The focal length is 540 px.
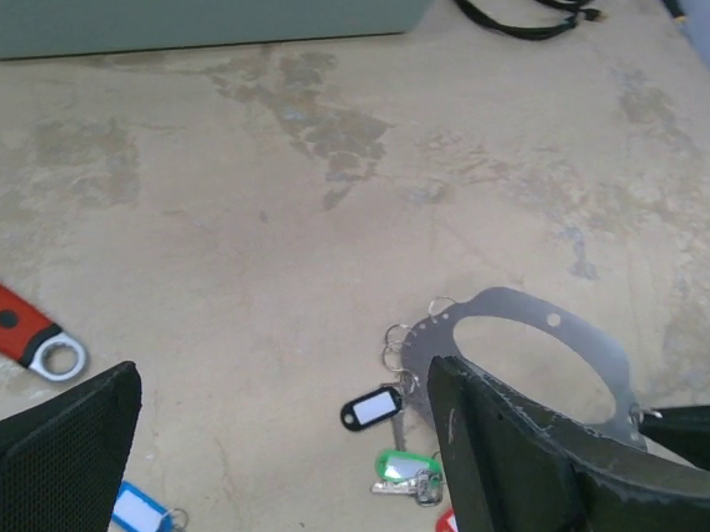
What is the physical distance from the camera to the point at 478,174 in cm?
52.1

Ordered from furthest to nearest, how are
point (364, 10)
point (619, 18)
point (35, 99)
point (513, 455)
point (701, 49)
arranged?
1. point (701, 49)
2. point (619, 18)
3. point (364, 10)
4. point (35, 99)
5. point (513, 455)

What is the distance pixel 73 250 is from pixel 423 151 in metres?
0.31

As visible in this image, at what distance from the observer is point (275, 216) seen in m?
0.43

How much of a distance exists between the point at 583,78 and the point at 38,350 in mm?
612

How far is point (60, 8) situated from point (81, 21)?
0.068 feet

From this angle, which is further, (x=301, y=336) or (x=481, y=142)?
(x=481, y=142)

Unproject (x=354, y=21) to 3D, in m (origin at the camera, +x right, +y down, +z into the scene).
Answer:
(-0.001, -0.231, 0.513)

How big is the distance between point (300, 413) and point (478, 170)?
28.9 cm

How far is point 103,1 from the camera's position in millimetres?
386

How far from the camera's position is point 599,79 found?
637 mm

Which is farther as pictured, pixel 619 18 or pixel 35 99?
pixel 619 18

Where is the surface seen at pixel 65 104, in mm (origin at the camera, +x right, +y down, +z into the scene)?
(-231, -129, 416)

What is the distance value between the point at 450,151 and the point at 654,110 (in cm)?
29.3

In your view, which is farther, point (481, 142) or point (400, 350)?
point (481, 142)

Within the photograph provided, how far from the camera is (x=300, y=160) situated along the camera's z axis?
1.519 feet

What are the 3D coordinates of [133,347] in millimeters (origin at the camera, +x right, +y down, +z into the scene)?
(-153, 56, 359)

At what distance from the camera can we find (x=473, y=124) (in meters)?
0.54

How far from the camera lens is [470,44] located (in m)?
0.59

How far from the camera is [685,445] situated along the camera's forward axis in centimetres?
30.3

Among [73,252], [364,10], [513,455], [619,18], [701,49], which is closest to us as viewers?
[513,455]

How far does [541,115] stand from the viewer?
58.1cm

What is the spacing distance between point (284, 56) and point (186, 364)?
0.994 feet
